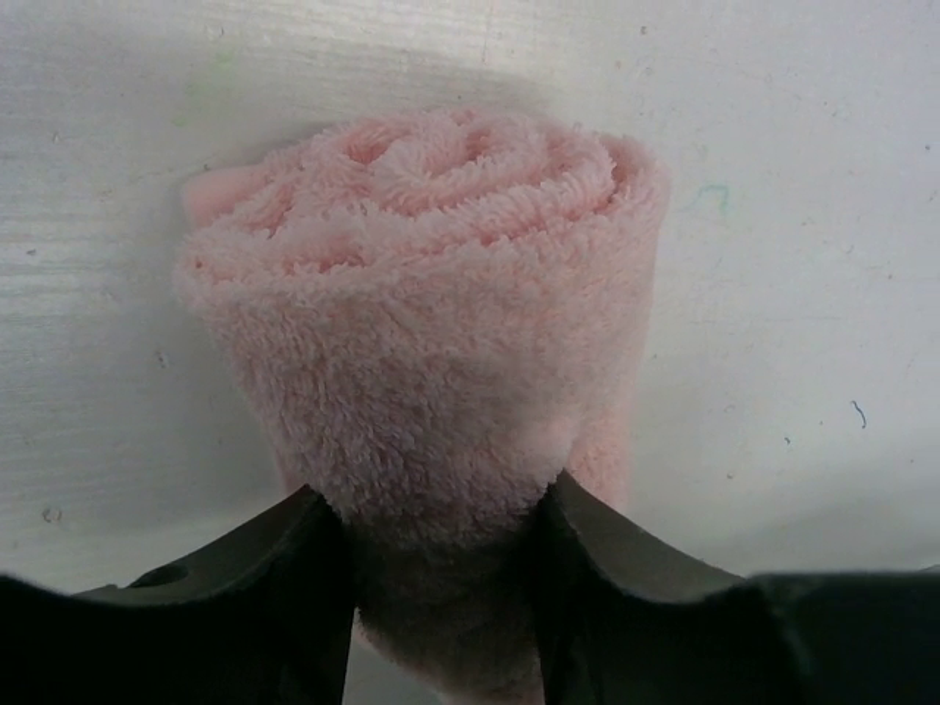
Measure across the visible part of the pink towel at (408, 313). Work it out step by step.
Real size: about 11.0 cm
Edge pixels: (362, 631), (438, 111)
Size in the image = sqrt((438 - 362)^2 + (631 - 111)^2) = 526 px
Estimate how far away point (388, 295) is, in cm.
9.1
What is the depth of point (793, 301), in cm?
20.8
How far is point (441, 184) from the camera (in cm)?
10.3
